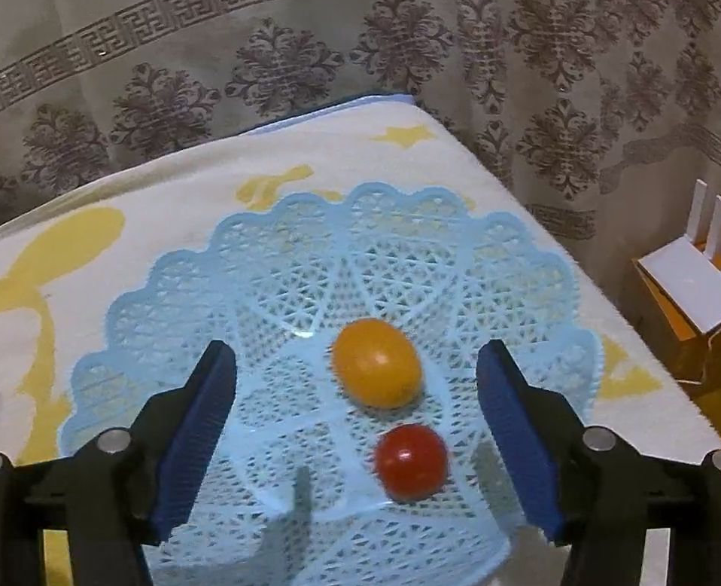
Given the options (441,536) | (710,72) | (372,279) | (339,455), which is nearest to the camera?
(441,536)

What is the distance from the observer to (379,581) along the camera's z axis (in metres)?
0.127

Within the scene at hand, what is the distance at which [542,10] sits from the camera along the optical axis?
431mm

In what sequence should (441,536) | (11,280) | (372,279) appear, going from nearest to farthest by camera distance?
(441,536) → (372,279) → (11,280)

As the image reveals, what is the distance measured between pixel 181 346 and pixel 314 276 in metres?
0.082

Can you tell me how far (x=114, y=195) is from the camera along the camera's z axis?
0.454m

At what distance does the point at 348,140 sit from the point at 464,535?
1.102ft

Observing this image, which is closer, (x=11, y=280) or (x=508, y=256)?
(x=508, y=256)

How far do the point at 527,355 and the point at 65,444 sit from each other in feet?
0.619

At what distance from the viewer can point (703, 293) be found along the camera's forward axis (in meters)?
0.704

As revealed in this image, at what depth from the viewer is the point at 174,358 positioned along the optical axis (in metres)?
0.222

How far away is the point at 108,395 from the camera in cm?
18.6

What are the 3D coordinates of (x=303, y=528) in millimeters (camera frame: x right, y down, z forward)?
(-22, 94, 167)

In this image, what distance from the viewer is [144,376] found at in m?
0.206

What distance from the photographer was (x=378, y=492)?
6.87 inches

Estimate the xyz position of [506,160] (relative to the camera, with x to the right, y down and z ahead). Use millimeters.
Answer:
(181, -159, 535)

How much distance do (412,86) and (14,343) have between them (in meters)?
0.532

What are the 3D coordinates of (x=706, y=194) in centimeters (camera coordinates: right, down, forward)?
(69.1, -16.9, 71.9)

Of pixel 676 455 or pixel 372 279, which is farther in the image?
pixel 372 279

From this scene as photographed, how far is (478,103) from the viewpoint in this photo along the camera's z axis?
476 mm

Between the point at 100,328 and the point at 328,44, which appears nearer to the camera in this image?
the point at 100,328

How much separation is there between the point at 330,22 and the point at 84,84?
0.307 m

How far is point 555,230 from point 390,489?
562mm
